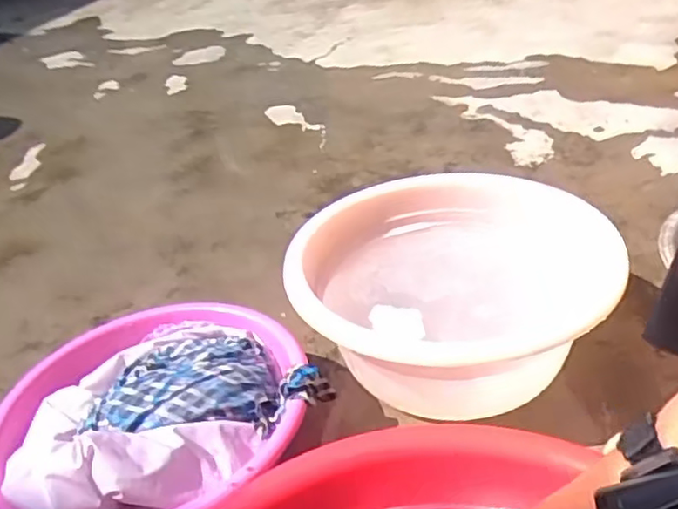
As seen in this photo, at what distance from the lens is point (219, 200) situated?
4.235ft

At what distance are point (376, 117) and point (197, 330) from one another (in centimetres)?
93.3

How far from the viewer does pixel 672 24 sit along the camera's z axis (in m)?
1.958

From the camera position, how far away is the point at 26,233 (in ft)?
4.235

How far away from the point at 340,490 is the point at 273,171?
3.193 feet

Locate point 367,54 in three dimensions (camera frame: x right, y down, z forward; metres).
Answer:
(0.091, -0.641, 2.025)

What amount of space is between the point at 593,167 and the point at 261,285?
27.51 inches

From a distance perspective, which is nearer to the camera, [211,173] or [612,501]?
[612,501]

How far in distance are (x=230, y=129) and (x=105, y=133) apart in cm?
41.5

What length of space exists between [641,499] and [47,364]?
2.213ft

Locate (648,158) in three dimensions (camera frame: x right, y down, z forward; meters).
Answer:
(0.617, -0.192, 1.258)

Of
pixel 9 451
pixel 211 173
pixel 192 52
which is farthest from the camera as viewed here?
pixel 192 52

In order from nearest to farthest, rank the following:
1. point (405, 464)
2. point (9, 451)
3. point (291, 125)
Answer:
point (405, 464)
point (9, 451)
point (291, 125)

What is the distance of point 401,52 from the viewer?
6.518ft

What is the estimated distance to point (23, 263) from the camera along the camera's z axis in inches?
47.74

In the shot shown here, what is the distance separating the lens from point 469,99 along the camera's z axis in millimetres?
1598

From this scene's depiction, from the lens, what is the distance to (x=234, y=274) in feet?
3.420

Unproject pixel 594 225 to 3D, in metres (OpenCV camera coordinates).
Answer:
(0.299, -0.034, 0.738)

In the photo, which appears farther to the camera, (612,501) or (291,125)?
(291,125)

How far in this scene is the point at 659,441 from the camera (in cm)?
33.4

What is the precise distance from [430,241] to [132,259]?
0.566 meters

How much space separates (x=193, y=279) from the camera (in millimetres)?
1057

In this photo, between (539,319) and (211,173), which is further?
(211,173)
